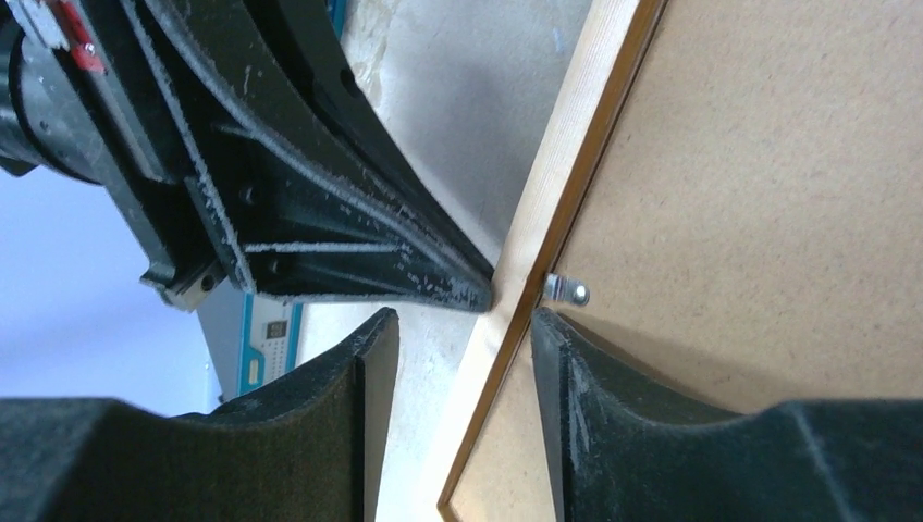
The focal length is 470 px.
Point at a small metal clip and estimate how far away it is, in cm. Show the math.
Pixel: (565, 289)
Endpoints: (544, 286), (589, 294)
Apparent span = √((589 − 544)² + (294 − 286)²) = 46 px
Physical span ≈ 1.5 cm
Depth = focal length × physical span ÷ apparent span = 470 × 1.5 ÷ 46 = 15.3 cm
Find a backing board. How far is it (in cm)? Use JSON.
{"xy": [762, 197], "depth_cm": 10.3}
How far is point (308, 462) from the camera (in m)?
0.065
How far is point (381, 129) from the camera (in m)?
0.145
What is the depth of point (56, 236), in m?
0.503
